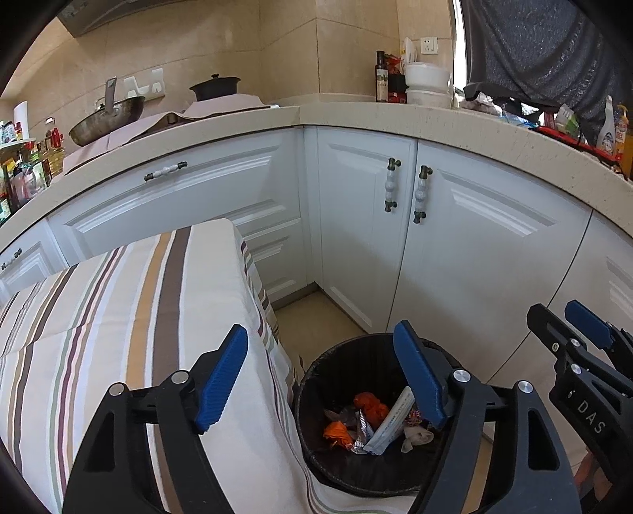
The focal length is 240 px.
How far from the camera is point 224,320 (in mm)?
209

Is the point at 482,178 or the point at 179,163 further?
the point at 179,163

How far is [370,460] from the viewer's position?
0.297 meters

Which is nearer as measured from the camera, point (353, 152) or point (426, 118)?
point (426, 118)

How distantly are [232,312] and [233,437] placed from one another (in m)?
0.120

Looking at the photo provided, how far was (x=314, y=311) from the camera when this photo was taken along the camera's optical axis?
1003 mm

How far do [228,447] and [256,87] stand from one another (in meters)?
1.316

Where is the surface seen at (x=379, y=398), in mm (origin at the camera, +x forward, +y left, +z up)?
(413, -116, -259)

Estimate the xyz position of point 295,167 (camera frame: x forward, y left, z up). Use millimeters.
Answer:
(717, 78, 308)

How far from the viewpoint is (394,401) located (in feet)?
1.307

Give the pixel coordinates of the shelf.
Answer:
(16, 144)

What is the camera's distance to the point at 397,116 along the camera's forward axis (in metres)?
0.373

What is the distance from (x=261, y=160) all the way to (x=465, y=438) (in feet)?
2.373

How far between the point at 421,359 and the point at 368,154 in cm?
51.8

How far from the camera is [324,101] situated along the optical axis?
2.296 feet

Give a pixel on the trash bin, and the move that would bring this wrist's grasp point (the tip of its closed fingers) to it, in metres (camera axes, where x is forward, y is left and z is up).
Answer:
[317, 379], offset (0.219, 0.005, -0.142)

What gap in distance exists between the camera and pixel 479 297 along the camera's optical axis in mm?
399

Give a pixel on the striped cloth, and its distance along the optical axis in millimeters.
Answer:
(119, 300), 227 millimeters

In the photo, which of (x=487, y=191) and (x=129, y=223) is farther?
(x=129, y=223)

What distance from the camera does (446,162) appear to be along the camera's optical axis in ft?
1.176
